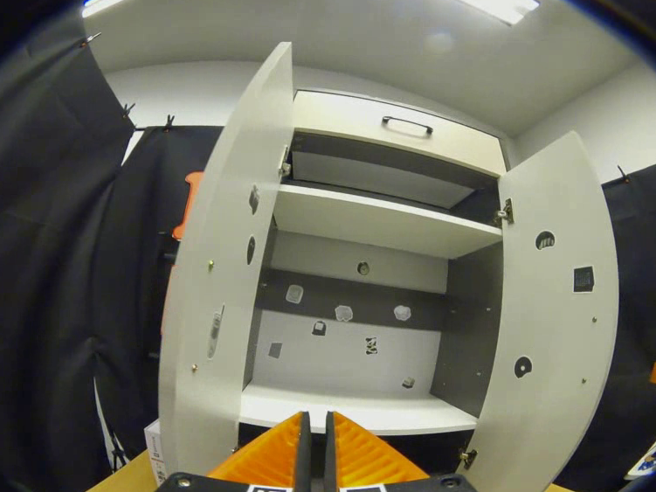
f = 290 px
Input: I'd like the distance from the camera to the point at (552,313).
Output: 318 millimeters
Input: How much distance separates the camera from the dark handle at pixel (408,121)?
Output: 509 millimeters
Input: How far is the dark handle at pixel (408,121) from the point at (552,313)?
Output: 482 millimeters
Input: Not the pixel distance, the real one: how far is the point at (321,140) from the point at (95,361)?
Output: 992 millimeters
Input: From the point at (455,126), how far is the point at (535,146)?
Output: 1640 millimeters
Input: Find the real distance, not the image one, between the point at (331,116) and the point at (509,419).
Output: 711 millimeters
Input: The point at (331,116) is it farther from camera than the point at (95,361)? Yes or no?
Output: no
